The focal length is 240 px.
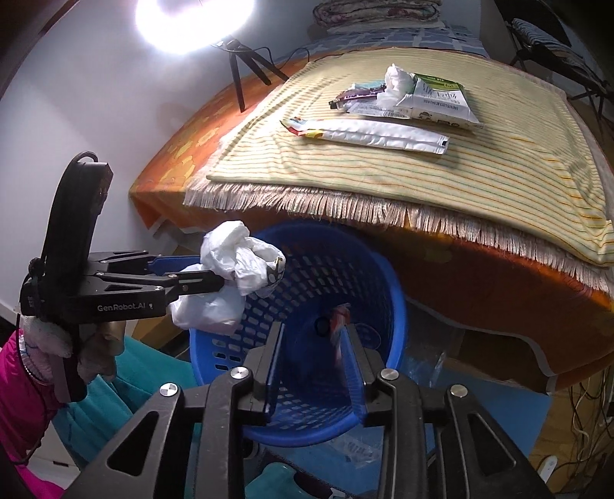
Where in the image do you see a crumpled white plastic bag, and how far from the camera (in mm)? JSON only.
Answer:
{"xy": [238, 265], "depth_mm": 172}

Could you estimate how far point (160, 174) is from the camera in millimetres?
481

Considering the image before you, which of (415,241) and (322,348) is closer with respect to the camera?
(415,241)

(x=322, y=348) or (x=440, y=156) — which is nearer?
(x=440, y=156)

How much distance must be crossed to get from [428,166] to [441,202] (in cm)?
4.6

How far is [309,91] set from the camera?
1.080 feet

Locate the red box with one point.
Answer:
[342, 314]

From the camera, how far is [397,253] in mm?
218

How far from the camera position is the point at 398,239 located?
19.2cm

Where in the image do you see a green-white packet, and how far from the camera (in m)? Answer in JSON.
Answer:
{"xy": [438, 102], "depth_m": 0.172}

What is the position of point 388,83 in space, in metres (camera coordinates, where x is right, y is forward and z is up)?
(0.101, 0.222, 0.234)

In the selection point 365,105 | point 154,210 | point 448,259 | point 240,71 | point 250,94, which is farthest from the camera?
point 240,71

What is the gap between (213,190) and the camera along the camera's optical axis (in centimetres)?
29.5

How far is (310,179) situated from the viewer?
223 mm

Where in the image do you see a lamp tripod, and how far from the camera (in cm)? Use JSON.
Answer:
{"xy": [236, 76], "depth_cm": 38.0}

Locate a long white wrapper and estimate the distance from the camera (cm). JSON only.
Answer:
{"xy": [376, 134], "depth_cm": 20.9}

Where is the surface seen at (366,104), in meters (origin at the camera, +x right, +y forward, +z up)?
(0.073, 0.244, 0.208)

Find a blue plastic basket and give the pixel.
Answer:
(376, 276)

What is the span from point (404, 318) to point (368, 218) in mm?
90

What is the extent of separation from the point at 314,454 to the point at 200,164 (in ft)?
1.949

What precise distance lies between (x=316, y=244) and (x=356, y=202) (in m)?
0.102

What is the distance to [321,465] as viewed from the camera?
33.5 centimetres

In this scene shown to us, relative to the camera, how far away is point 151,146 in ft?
2.051
